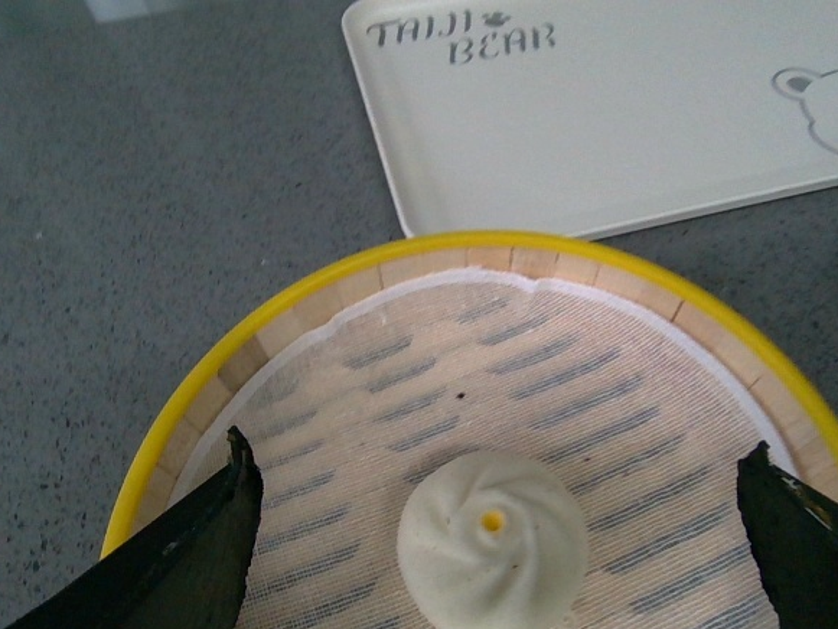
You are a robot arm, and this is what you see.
The bun within 4 cm of the fingers' ends? (Y/N)
Answer:
N.
